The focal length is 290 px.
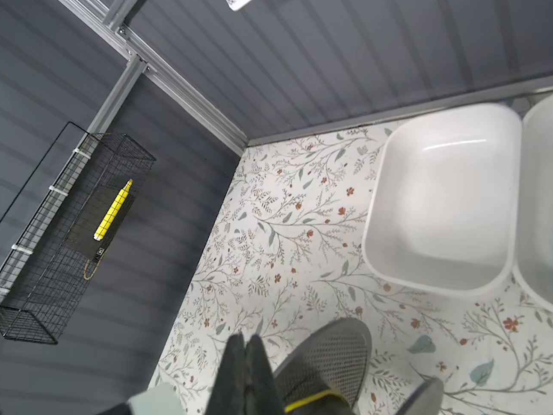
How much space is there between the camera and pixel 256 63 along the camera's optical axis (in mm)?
615

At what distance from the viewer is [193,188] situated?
81.5 centimetres

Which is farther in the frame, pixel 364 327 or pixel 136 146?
pixel 136 146

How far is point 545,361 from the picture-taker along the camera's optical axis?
331 mm

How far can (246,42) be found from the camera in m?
0.570

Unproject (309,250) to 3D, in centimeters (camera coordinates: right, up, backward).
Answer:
(5.9, -7.6, -56.6)

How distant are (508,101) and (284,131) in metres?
0.490

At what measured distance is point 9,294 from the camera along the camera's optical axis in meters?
0.520

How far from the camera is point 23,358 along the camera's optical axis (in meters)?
0.553

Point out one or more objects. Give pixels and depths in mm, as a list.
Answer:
- white bin [450,143]: 467 mm

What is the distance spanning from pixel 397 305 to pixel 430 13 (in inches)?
15.50

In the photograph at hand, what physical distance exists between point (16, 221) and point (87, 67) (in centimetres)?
34.7

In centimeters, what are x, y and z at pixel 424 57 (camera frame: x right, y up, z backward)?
(24.2, 23.4, -49.1)

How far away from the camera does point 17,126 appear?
0.518 meters

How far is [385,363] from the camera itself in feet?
1.359

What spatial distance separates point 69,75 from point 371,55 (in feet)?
2.061

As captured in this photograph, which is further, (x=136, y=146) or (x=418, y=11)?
(x=136, y=146)

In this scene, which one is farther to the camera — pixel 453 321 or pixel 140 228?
pixel 140 228
